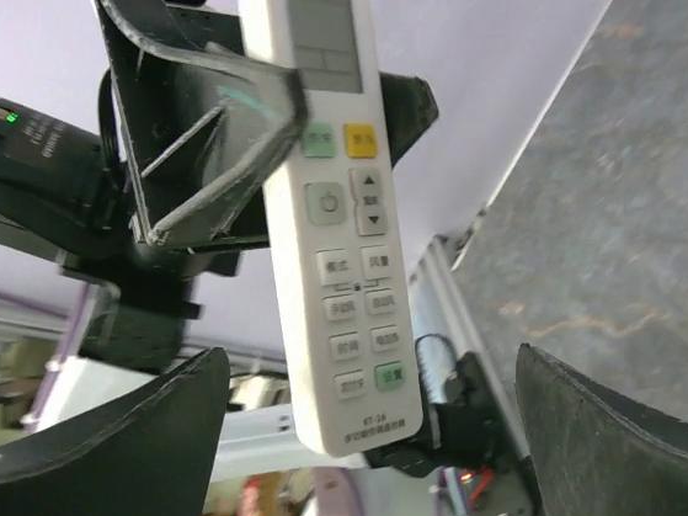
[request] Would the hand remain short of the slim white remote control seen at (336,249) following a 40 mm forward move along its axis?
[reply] no
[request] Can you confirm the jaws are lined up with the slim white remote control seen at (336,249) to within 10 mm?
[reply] no
